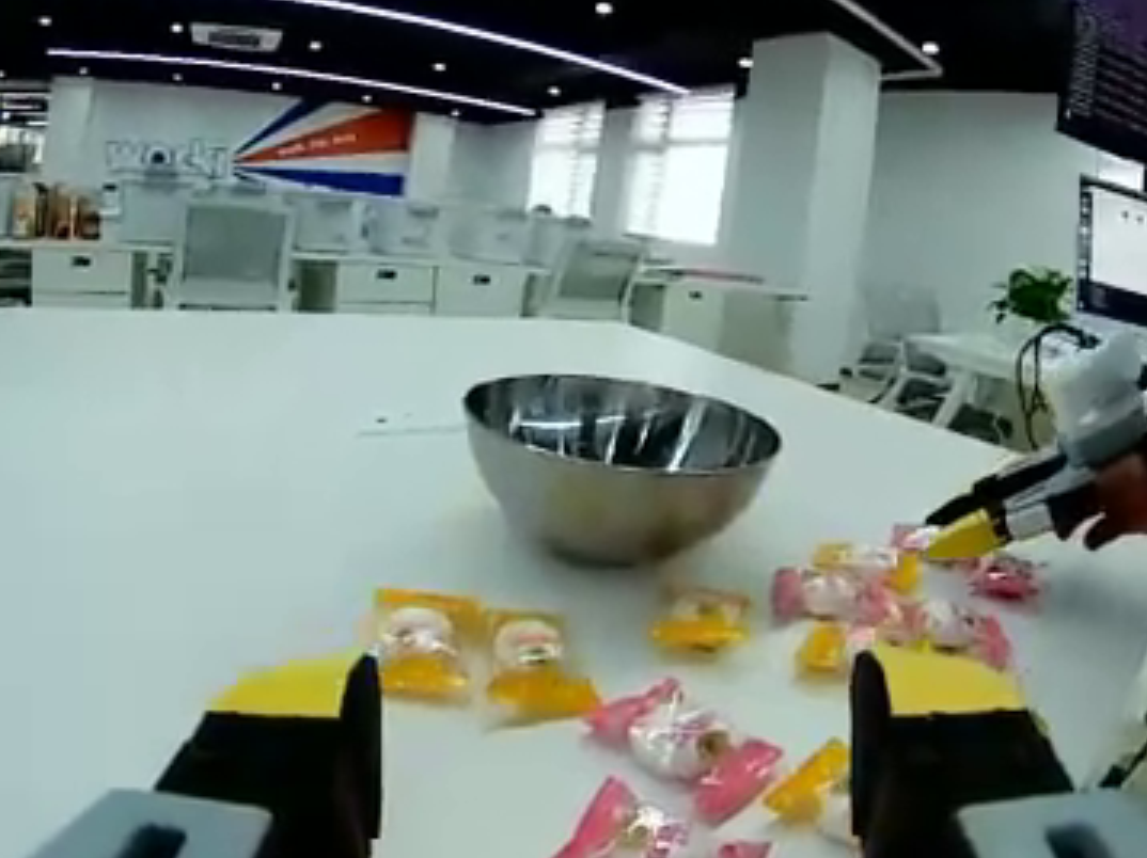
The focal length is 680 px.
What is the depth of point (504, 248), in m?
2.824
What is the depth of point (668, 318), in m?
3.274
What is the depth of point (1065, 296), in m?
2.513
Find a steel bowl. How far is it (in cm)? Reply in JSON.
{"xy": [619, 472], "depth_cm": 32.6}
